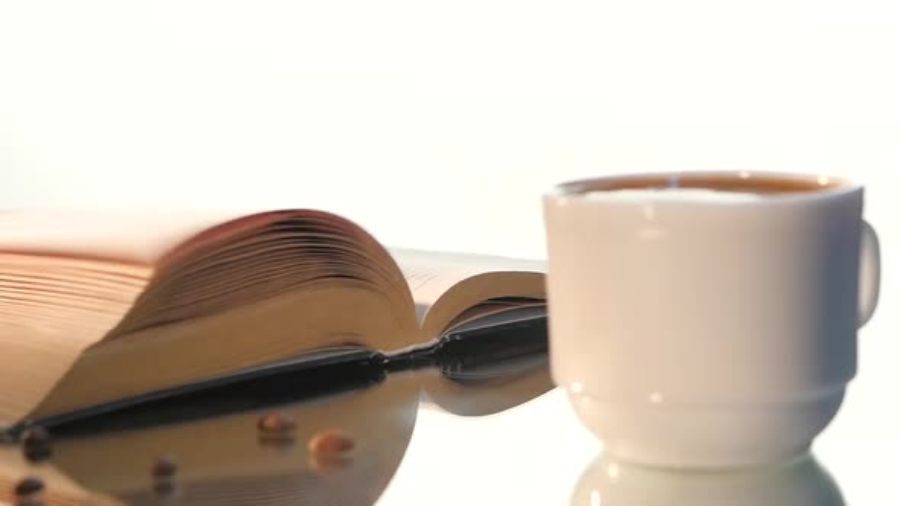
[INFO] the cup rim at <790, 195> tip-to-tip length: 8.5 cm
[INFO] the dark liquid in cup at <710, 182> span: 7.6 cm
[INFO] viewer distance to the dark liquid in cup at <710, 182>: 56.4 cm
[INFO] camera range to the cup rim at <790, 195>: 51.3 cm
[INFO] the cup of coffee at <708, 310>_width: 8.3 cm
